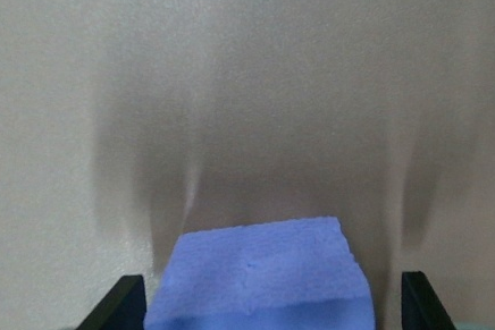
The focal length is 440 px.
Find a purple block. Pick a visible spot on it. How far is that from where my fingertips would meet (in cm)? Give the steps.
Where the fingertips would meet: at (274, 278), depth ≈ 16.4 cm
Purple block: at (261, 306), depth ≈ 10.3 cm
Forward = object depth − fingertip depth = 10.3 − 16.4 = -6.1 cm
Right of the fingertips ≈ 0.1 cm
Down from the fingertips ≈ -1.5 cm
Total distance = √(forward² + right² + down²) = √((-6.1)² + 0.1² + (-1.5)²) = 6.3 cm
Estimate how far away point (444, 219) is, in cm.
17.0
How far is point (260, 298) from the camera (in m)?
0.11
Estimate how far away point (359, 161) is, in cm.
16.4
